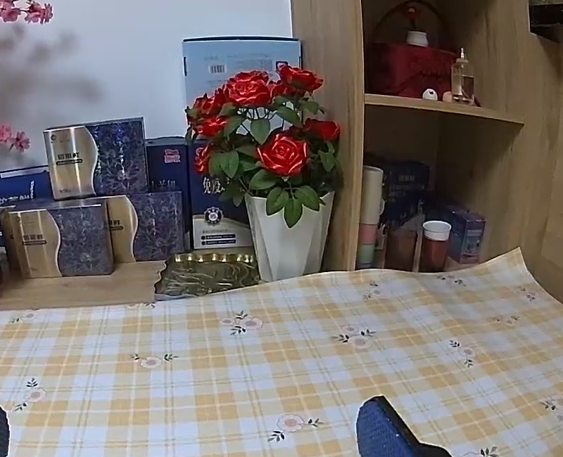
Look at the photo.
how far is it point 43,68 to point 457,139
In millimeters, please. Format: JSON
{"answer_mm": 1070}
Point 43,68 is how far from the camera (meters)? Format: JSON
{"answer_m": 0.905}
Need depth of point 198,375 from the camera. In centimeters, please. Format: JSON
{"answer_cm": 54.4}
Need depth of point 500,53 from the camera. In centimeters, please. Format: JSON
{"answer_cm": 86.2}
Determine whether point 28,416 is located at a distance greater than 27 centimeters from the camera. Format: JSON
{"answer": true}
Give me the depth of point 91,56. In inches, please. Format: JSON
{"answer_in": 36.6}
